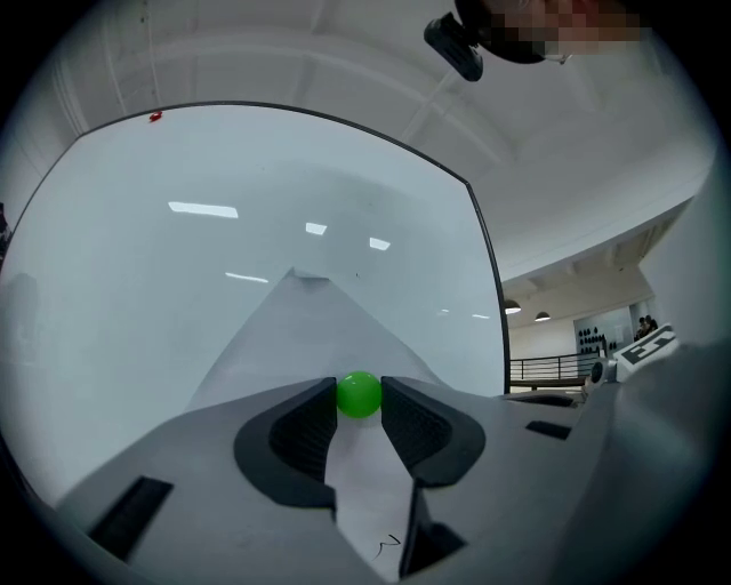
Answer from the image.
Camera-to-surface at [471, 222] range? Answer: 286 mm
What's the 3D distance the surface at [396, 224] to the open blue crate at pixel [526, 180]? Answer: Not in frame
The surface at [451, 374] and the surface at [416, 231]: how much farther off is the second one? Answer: 40 mm
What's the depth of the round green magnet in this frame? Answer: 105 mm
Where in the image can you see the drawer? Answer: No drawer in this image
